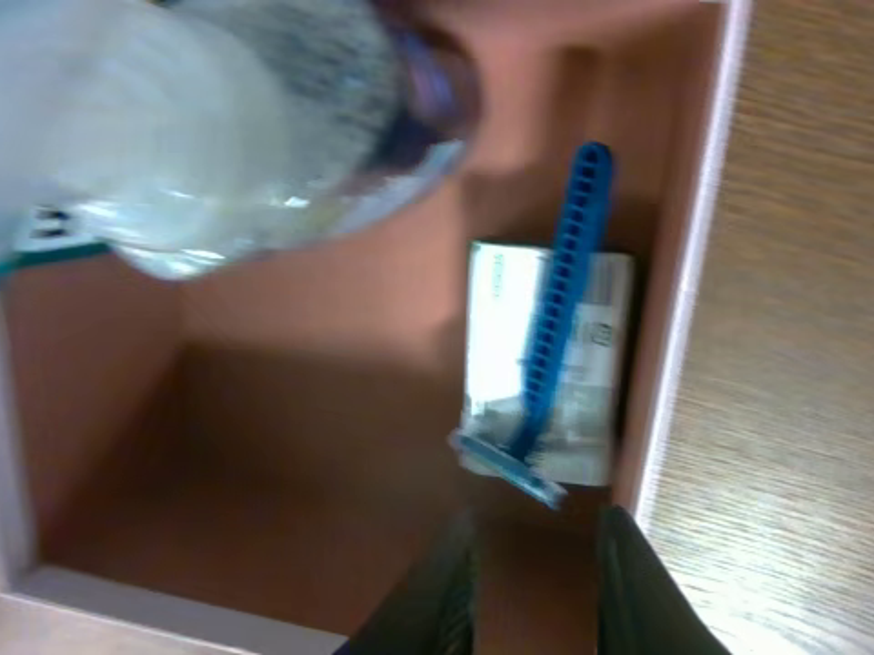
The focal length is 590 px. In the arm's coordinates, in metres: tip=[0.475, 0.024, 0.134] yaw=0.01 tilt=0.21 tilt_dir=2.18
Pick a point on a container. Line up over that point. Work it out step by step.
Container: at (219, 475)
Going straight down, the gripper lands at: (560, 349)
Error right in the picture ≈ -0.152 m
Error up in the picture ≈ -0.074 m
Picture right, in the arm's axes = (cos(yaw), sin(yaw)) = (cos(0.01), sin(0.01)) = (1.000, 0.010)
Picture up, in the arm's axes = (-sin(yaw), cos(yaw)) = (-0.010, 1.000)
Move = error right × picture right + error up × picture up = -0.152 × (1.000, 0.010) + (-0.074) × (-0.010, 1.000) = (-0.151, -0.076) m
Target = tip + move = (0.475, 0.024) + (-0.151, -0.076) = (0.324, -0.052) m
Distance to move = √((-0.151)² + (-0.076)²) = 0.169 m
Lined up to begin with (within 0.02 m)? 0.169 ≥ 0.02, so no
